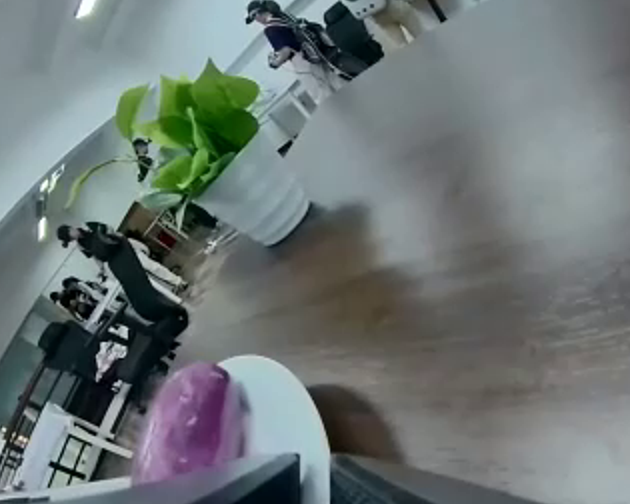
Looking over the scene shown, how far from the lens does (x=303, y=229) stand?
32.6 centimetres

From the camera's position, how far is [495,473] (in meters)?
0.078

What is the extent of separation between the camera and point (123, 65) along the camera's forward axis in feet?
12.759

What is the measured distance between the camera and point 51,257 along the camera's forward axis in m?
3.880

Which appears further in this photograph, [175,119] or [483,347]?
[175,119]

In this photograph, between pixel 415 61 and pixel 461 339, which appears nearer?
pixel 461 339

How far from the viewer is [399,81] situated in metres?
0.470

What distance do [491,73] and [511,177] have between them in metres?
0.192

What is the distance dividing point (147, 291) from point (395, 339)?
1969 millimetres

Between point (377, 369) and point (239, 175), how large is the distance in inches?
8.60

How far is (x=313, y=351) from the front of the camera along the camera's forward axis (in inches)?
7.37

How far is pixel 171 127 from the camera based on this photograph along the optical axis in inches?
11.41

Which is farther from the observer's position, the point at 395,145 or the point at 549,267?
the point at 395,145

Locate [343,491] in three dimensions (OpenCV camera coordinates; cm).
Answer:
(0.9, 7.7, 7.9)

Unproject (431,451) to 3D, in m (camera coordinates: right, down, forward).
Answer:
(0.047, 0.077, 0.098)

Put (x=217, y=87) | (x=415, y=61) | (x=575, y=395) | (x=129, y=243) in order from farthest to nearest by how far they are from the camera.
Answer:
(x=129, y=243)
(x=415, y=61)
(x=217, y=87)
(x=575, y=395)

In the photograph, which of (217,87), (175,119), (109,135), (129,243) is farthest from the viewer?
(109,135)

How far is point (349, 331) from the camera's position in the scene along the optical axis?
0.583 feet

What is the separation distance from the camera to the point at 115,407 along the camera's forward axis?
261.3cm

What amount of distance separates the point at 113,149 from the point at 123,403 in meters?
3.926

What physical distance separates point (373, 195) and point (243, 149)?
0.425 feet

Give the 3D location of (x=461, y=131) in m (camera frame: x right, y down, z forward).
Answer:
(0.122, -0.107, 0.243)

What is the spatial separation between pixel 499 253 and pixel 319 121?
0.596 m
